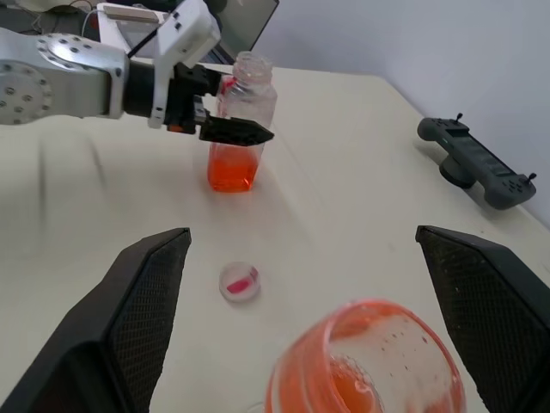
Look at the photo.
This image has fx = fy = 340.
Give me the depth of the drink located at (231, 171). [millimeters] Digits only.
406
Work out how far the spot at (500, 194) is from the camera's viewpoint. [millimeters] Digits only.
503
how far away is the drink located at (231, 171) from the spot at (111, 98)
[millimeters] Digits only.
152
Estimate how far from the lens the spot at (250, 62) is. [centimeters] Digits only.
29
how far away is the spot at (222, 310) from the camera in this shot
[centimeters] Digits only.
31
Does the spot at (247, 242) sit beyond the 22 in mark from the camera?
No
